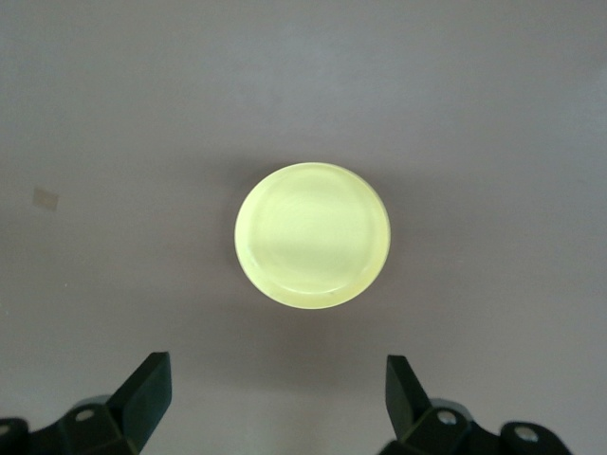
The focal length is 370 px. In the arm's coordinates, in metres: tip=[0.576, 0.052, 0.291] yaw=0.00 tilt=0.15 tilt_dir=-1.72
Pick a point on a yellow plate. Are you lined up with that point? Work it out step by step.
Yellow plate: at (313, 229)
Spot straight below the gripper: (299, 214)
Offset right in the image ≈ 0.016 m
Offset up in the image ≈ -0.021 m
Image right, in the arm's axes = (cos(yaw), sin(yaw)) = (cos(0.00), sin(0.00)) = (1.000, 0.000)
Image up, in the arm's axes = (-sin(yaw), cos(yaw)) = (0.000, 1.000)
Move = offset right × image right + offset up × image up = 0.016 × (1.000, 0.000) + (-0.021) × (0.000, 1.000) = (0.016, -0.021) m
New position = tip + move = (0.576, 0.052) + (0.016, -0.021) = (0.592, 0.031) m
Length of the move = √(0.016² + (-0.021)²) = 0.026 m
Lined up (within 0.02 m)? 0.026 ≥ 0.02, so no
